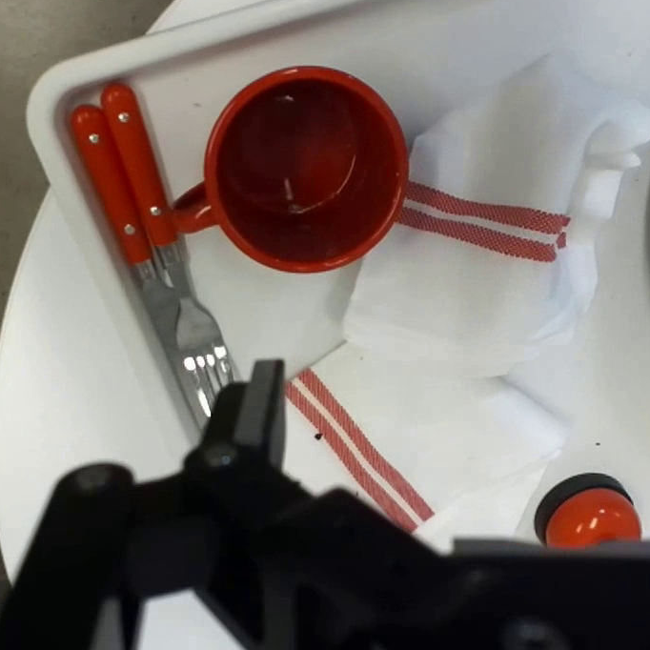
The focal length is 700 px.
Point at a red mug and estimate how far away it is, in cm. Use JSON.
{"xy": [305, 170], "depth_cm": 37.1}
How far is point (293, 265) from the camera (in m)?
0.318
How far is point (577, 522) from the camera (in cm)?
48.2
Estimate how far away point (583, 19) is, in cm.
37.2
